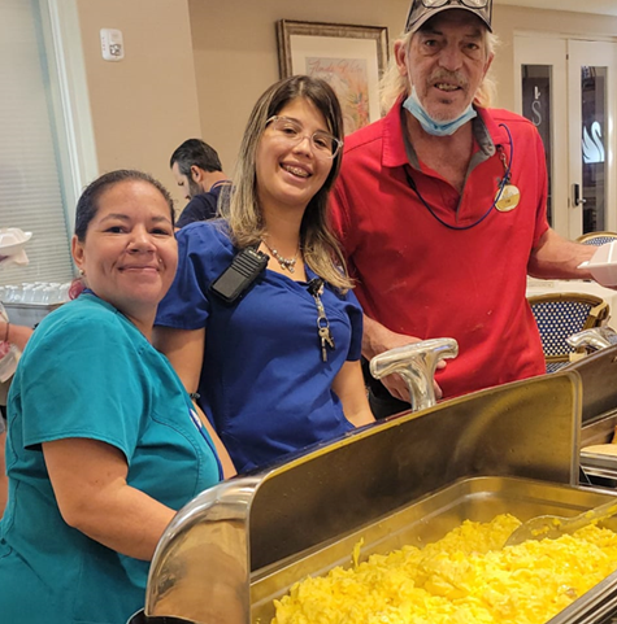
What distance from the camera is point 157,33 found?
450cm

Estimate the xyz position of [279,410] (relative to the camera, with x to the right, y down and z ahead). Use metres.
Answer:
(-0.06, 0.19, 1.54)

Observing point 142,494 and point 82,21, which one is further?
point 82,21

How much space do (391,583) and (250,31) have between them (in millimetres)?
5424

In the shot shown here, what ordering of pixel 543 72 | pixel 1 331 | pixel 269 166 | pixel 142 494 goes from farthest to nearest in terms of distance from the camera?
pixel 543 72 → pixel 1 331 → pixel 269 166 → pixel 142 494

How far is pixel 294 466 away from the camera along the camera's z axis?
3.21ft

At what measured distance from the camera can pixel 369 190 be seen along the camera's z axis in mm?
1969

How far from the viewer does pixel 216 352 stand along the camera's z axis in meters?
1.56

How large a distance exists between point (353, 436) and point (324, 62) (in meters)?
5.69

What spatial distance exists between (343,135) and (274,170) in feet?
0.65

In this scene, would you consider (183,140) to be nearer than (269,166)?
No

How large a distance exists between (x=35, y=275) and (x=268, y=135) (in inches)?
124

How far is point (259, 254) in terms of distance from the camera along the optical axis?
5.16ft

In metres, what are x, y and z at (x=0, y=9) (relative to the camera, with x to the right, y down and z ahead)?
(-1.60, -1.57, 4.24)

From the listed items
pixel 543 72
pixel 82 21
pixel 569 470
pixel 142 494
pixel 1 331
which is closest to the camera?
pixel 142 494

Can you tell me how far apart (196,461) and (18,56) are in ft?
12.2

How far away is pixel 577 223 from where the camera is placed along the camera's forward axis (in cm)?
916

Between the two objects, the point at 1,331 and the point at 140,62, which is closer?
the point at 1,331

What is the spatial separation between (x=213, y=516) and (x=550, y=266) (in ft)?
5.24

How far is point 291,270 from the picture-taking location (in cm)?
166

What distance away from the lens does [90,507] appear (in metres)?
1.10

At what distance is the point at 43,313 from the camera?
157 inches

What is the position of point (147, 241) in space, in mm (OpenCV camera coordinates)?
(-248, -108, 1240)
